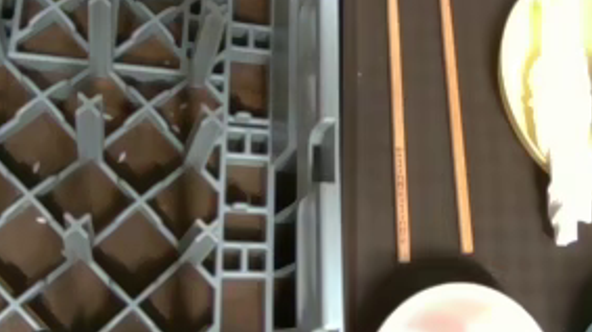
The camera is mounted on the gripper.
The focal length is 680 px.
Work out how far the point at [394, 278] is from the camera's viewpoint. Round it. 16 inches
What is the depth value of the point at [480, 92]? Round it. 18 inches
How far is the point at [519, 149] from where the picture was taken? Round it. 18 inches
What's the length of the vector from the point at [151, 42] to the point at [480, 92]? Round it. 9 inches
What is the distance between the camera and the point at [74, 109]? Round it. 15 inches
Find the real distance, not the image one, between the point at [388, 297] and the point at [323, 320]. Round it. 5 inches
